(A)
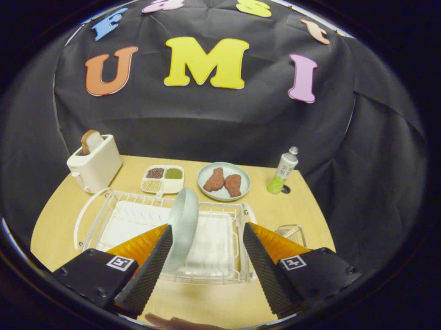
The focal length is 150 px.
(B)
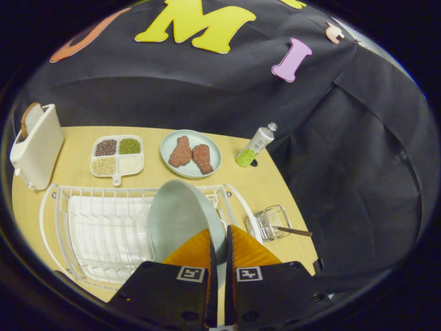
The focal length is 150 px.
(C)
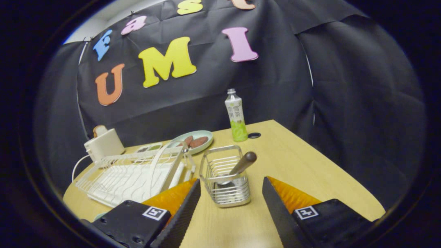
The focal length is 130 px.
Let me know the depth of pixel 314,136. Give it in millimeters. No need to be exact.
Somewhere near 775 mm.
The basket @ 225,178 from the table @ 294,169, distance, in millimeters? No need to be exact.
Straight line: 170 mm.
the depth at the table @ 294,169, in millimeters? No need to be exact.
It's about 240 mm away.
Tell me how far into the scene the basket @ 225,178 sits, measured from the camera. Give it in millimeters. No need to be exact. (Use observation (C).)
Maybe 172 mm.
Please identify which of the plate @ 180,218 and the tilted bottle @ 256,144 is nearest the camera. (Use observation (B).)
The plate.
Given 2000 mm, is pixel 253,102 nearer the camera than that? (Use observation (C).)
yes
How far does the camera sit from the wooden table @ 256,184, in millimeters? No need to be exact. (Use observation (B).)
517 mm, roughly.
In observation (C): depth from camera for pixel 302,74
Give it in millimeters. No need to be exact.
677 mm.
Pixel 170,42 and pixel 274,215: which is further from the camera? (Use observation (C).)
I'd go with pixel 170,42.
